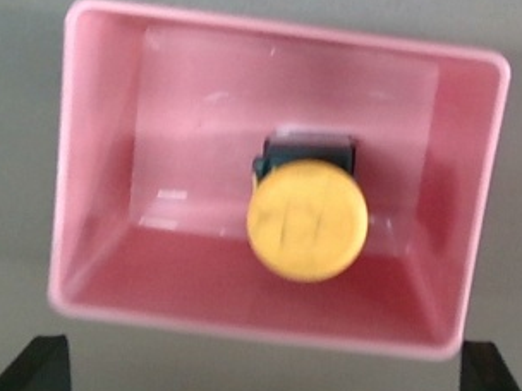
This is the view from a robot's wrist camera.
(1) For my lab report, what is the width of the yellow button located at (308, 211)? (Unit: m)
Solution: That'd be about 0.038 m.
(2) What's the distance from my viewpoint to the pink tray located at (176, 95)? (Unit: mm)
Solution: Around 284 mm.
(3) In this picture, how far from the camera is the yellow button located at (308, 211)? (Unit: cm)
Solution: Its depth is about 21.1 cm.
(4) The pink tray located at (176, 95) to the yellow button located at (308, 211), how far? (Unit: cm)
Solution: Somewhere around 10.0 cm.
